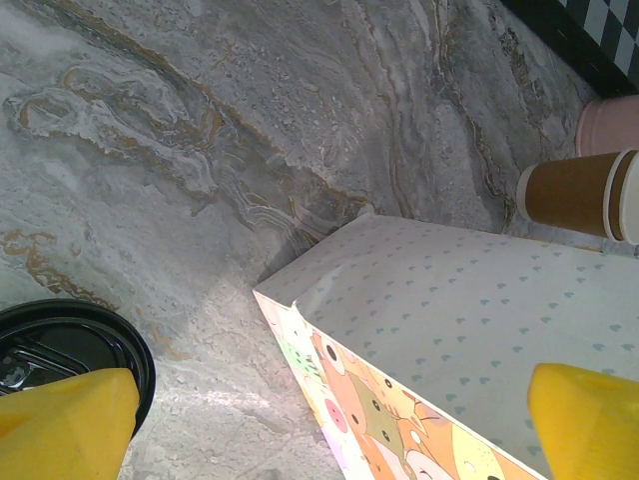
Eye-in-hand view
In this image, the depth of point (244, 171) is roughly twenty-five centimetres.
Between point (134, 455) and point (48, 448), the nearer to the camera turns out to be point (48, 448).
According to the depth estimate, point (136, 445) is twenty-three centimetres from the camera.
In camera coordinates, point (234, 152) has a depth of twenty-four centimetres.
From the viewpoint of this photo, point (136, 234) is twenty-two centimetres away.
